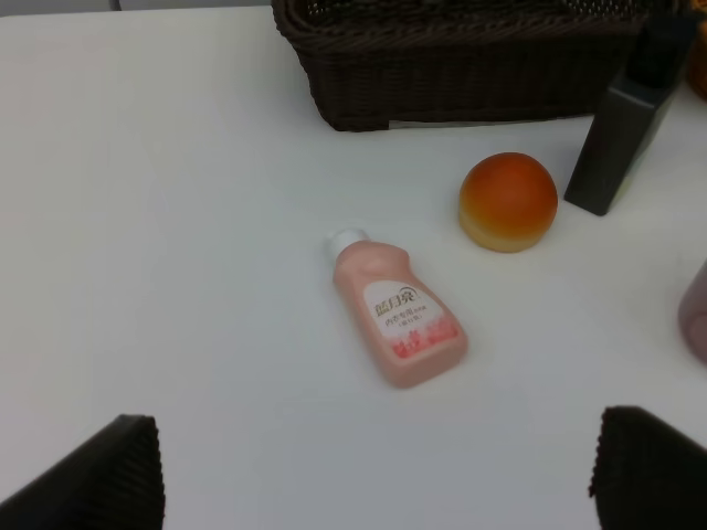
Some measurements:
How far from pixel 521,316 is pixel 426,236 in inches? No need to be exact.
About 3 in, straight-line.
What is the depth value of pixel 562,282 in inches? No need to be exact.
That's 18 in.
How far off is pixel 592,195 from whoever took this picture in inches? No need to be exact.
I'd say 19 in.
How far away does pixel 278,419 sit from the point where this was shot in inches? No need to be exact.
Its depth is about 16 in.
